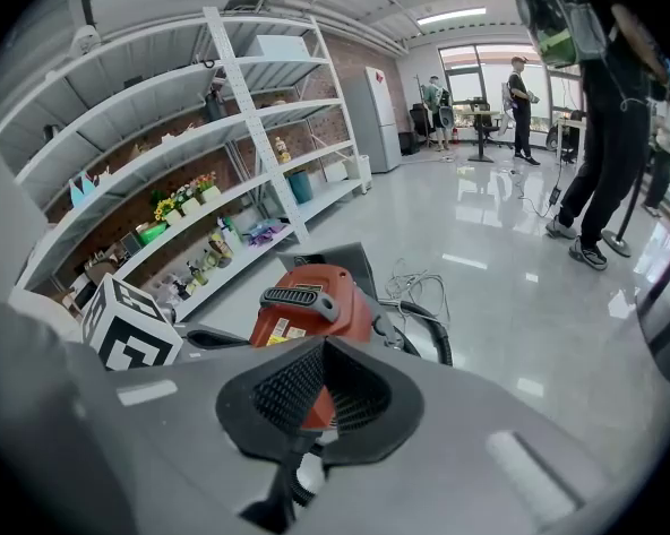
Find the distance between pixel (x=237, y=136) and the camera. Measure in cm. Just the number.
109.7
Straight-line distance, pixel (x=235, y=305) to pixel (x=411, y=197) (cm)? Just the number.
167.6
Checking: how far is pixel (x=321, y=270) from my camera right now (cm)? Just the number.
32.7
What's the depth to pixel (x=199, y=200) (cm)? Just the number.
96.2
